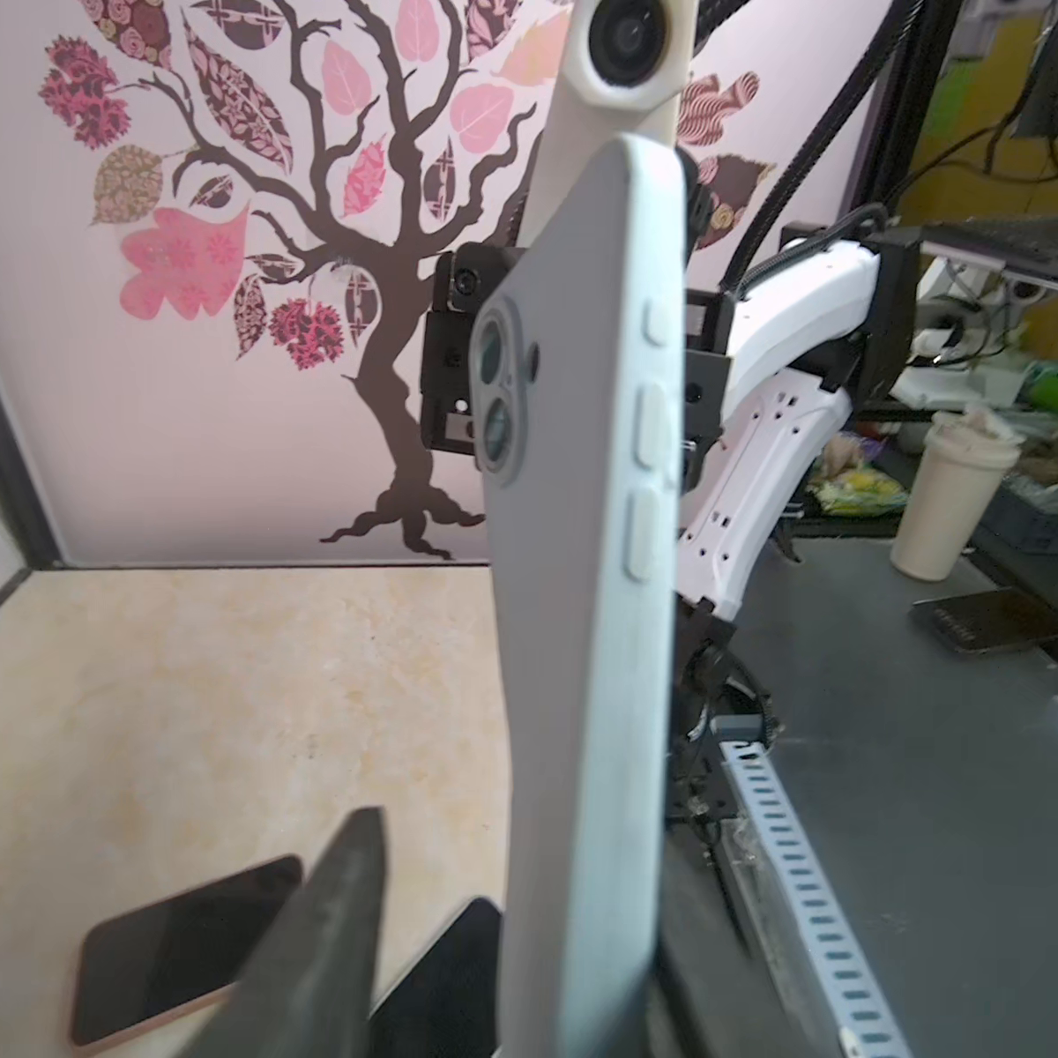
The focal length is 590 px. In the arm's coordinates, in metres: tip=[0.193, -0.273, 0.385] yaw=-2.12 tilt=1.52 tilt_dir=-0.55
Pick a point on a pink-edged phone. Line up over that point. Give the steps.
Pink-edged phone: pixel (185, 953)
Going straight down, the gripper lands: below the picture
Error right in the picture: about -0.218 m
Error up in the picture: about 0.156 m
Picture right, in the arm's axes = (cos(yaw), sin(yaw)) = (cos(-2.12), sin(-2.12)) = (-0.522, -0.853)
Picture up, in the arm's axes = (-sin(yaw), cos(yaw)) = (0.853, -0.522)
Move = error right * picture right + error up * picture up = -0.218 * (-0.522, -0.853) + 0.156 * (0.853, -0.522) = (0.247, 0.105) m
New position = tip + move = (0.193, -0.273) + (0.247, 0.105) = (0.440, -0.168) m
Distance to move = sqrt(0.247^2 + 0.105^2) = 0.268 m
Lined up to begin with (within 0.02 m)? 0.268 >= 0.02, so no
